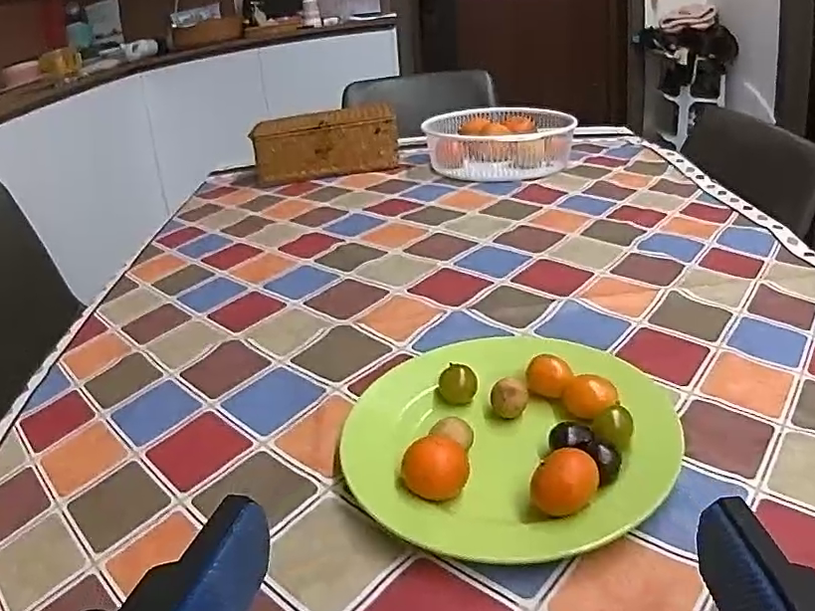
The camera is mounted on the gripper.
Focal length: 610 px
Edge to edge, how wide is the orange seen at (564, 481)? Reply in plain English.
Around 3.4 cm across.

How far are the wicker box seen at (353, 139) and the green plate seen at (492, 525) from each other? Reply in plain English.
Close to 82.1 cm.

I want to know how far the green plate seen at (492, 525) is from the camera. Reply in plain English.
Its depth is about 32.9 cm.

